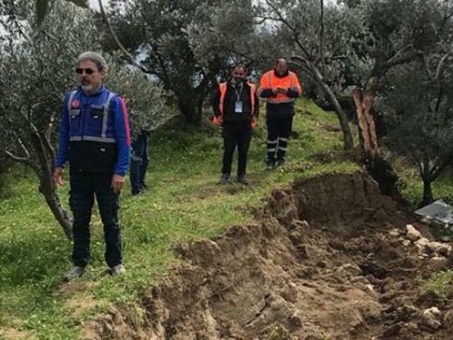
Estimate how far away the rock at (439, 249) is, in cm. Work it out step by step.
Edges: (425, 245), (448, 251)
Actual span: about 35.4 cm
Span in the image = sqrt((448 - 425)^2 + (251 - 245)^2) = 24 px
Focal length: about 630 px
Distance = focal length * actual span / span in the image = 630 * 35.4 / 24 = 929.2 cm
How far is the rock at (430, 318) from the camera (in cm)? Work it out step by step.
Edges: (432, 306), (432, 329)
Actual span: about 23.5 cm
Span in the image = 329 - 306 = 23 px
Distance = focal length * actual span / span in the image = 630 * 23.5 / 23 = 643.7 cm
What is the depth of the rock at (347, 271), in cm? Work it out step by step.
Edges: (336, 270), (362, 272)
Actual span: about 37.7 cm
Span in the image = sqrt((362 - 336)^2 + (272 - 270)^2) = 26 px
Distance = focal length * actual span / span in the image = 630 * 37.7 / 26 = 913.5 cm
